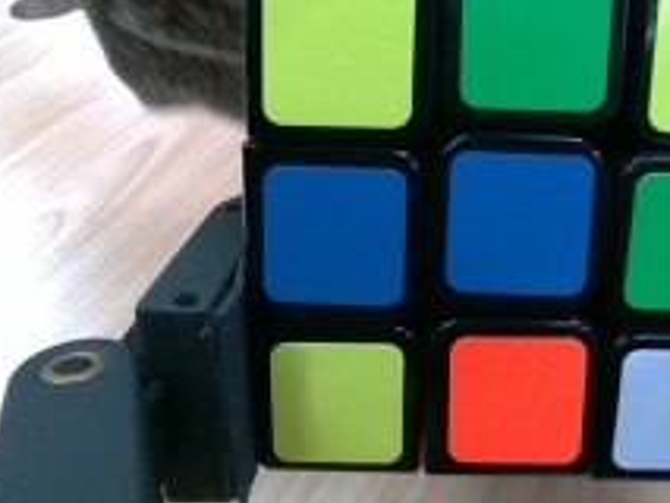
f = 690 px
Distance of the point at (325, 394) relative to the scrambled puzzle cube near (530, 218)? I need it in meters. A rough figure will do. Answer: about 0.03 meters
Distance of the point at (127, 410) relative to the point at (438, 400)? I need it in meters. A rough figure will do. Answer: about 0.03 meters
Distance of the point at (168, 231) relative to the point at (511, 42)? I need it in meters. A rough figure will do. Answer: about 0.20 meters
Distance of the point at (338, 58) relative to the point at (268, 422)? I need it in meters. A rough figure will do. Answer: about 0.04 meters
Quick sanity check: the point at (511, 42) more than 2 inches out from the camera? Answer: yes
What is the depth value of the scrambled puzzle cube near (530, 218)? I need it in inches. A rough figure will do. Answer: about 3 inches
